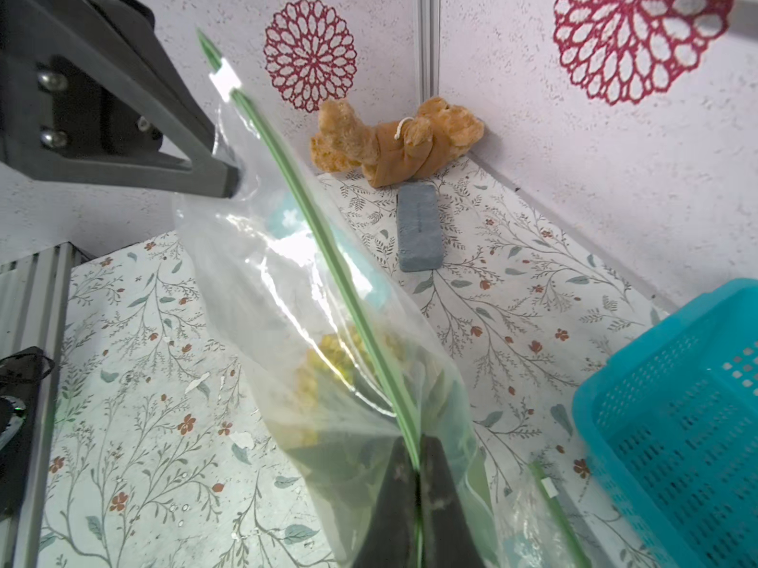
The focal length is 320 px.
Input: In image coordinates where y increases downward, which object has the bigger y value: the grey block located at <416, 201> or the green zip strip located at <407, 425>?
Options: the grey block | the green zip strip
Output: the green zip strip
Input: Moving straight at a fixed speed, which of the green zip strip located at <407, 425> or the plush toy located at <397, 151> would take the camera more seconds to touch?
Options: the plush toy | the green zip strip
Output: the plush toy
